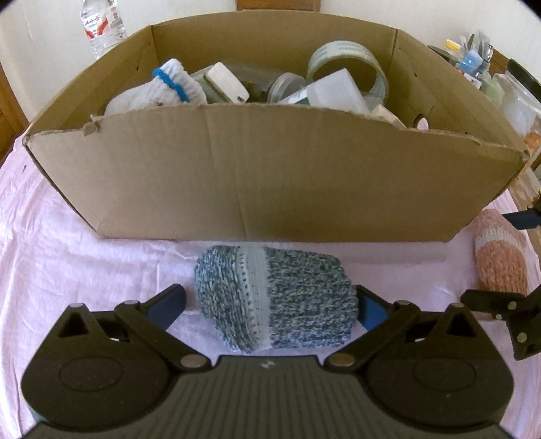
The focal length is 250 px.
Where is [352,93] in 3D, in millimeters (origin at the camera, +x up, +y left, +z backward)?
(63, -39, -101)

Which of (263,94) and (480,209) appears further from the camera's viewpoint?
(263,94)

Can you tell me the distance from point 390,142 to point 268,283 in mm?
80

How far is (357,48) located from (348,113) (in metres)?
0.182

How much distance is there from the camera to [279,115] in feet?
0.258

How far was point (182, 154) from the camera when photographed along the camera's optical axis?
9.5 cm

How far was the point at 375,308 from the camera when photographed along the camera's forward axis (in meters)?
0.106

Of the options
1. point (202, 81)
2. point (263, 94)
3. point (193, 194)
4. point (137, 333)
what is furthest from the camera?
point (263, 94)

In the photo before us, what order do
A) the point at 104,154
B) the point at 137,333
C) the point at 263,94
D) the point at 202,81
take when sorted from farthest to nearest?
the point at 263,94 → the point at 202,81 → the point at 104,154 → the point at 137,333

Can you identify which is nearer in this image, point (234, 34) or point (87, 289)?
point (87, 289)

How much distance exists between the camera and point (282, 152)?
3.69 inches

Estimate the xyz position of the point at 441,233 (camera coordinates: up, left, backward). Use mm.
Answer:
(-4, -129, -156)

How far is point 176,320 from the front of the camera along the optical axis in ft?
0.463

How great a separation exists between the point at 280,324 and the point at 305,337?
0.050 feet

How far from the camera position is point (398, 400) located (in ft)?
0.134

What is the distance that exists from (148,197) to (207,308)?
0.213 ft

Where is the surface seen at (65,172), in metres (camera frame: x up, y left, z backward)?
(0.030, 0.110, -0.102)

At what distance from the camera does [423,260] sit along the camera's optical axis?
6.41 inches

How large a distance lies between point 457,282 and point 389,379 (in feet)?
0.514

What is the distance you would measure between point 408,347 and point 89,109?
0.223 m

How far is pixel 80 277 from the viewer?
5.99 inches

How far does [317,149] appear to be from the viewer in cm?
9.2
